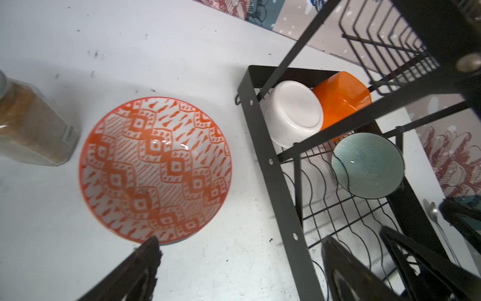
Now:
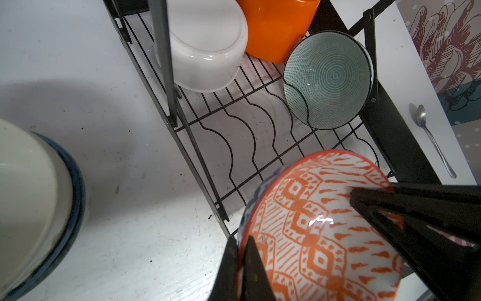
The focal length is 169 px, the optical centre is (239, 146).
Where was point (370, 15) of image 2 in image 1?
[400, 130]
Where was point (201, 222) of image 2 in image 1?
[264, 242]
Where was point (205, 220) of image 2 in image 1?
[267, 241]
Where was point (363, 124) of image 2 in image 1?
[388, 203]
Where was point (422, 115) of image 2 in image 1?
[434, 211]
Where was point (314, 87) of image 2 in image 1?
[355, 164]
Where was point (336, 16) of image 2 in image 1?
[376, 125]
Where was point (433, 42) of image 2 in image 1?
[440, 155]
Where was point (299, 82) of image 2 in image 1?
[345, 158]
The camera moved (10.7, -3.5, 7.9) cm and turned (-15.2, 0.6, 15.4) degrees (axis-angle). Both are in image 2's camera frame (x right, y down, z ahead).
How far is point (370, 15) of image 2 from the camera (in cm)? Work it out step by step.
Match in image 1: (400, 130)
Lens distortion: small, but non-square pixels can throw off triangulation
Estimated depth ~ 21.1 cm
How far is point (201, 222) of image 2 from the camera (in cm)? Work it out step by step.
Match in image 1: (264, 242)
Lens distortion: small, but non-square pixels can throw off triangulation
Estimated depth ~ 20.4 cm
